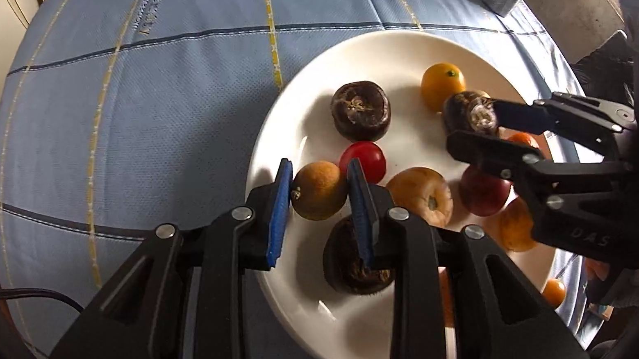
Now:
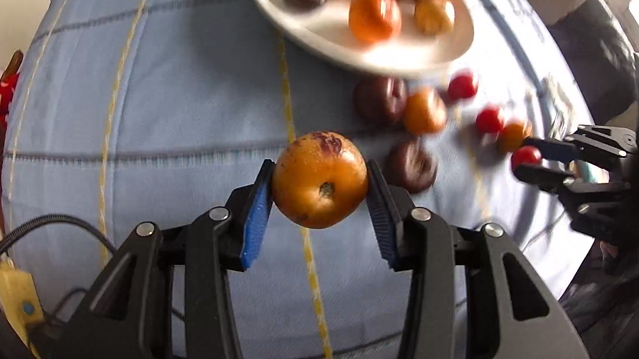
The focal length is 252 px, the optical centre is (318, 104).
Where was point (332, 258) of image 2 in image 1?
out of view
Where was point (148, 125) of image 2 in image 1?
out of view
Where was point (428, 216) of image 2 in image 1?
on the gripper
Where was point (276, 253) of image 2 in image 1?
out of view
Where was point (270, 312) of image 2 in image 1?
out of view
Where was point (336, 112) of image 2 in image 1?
out of view
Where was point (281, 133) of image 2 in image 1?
out of view
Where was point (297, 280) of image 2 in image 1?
out of view
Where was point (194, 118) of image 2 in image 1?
out of view
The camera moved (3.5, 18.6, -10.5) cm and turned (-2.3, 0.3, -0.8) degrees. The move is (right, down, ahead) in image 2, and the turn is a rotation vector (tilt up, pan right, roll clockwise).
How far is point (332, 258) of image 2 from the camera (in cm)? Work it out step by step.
In image 1: out of view, so can't triangulate
Depth by eye ≈ 14.7 cm
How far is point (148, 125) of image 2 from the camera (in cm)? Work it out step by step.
In image 1: out of view, so can't triangulate
Depth by eye ≈ 16.6 cm
